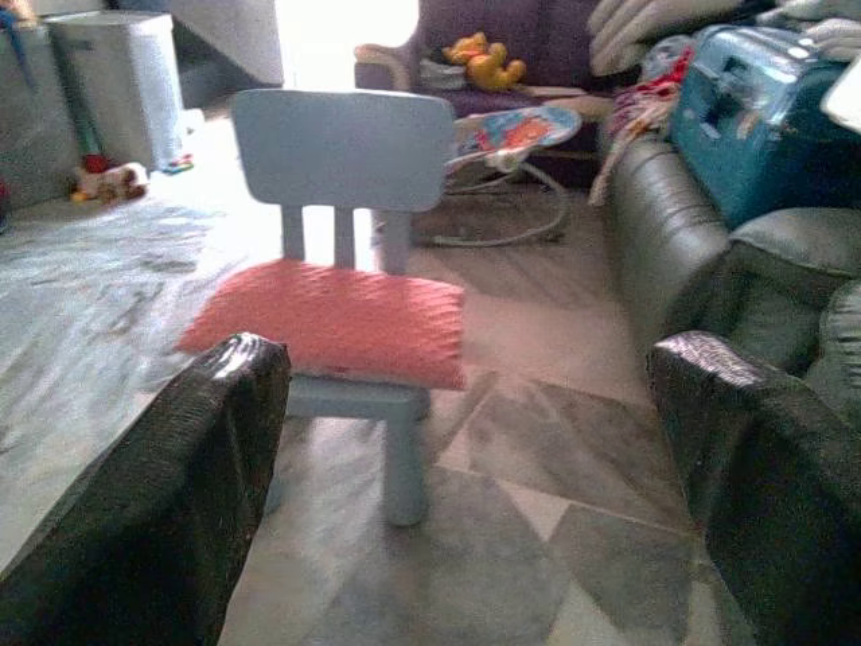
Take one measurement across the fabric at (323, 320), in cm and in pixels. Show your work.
Actual size ≈ 39.3 cm
Opposite edges: (206, 303), (460, 340)
Size in pixels = √((460 - 206)² + (340 - 303)²) = 257 px
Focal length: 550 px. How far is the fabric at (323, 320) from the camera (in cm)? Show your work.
Depth = focal length · actual size / size in pixels = 550 · 39.3 / 257 = 84.1 cm
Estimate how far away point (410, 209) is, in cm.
90.6
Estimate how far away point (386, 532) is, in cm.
90.9
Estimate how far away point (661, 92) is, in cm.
146.9
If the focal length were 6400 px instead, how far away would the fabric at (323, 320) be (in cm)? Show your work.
Depth = focal length · actual size / size in pixels = 6400 · 39.3 / 257 = 978.7 cm
